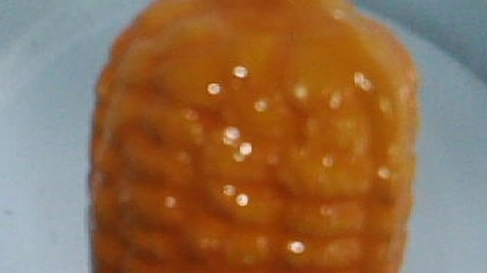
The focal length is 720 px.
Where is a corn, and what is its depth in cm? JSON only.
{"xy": [255, 115], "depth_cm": 7.5}
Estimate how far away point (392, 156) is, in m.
0.081
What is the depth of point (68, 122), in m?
0.175
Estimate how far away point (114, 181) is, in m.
0.084
